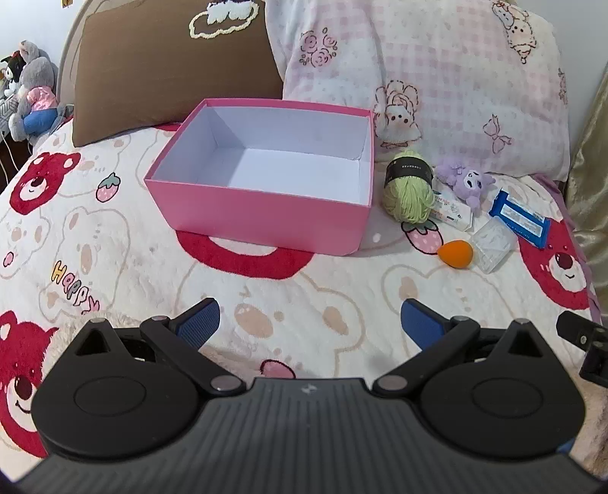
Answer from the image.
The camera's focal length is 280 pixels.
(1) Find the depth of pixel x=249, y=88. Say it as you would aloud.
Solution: forty-four centimetres
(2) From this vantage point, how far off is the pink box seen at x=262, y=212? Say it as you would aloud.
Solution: thirty-one centimetres
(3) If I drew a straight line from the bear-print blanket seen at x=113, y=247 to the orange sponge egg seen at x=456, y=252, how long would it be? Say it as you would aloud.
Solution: forty-nine centimetres
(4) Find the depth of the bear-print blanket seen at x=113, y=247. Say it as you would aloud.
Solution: thirty-five centimetres
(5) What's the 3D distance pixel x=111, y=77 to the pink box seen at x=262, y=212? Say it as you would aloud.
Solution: forty-two centimetres
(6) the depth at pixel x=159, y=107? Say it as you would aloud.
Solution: forty-two centimetres
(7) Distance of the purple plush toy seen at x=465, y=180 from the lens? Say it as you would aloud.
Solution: forty-two centimetres
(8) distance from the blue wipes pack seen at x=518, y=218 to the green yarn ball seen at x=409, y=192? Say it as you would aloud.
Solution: twenty-four centimetres
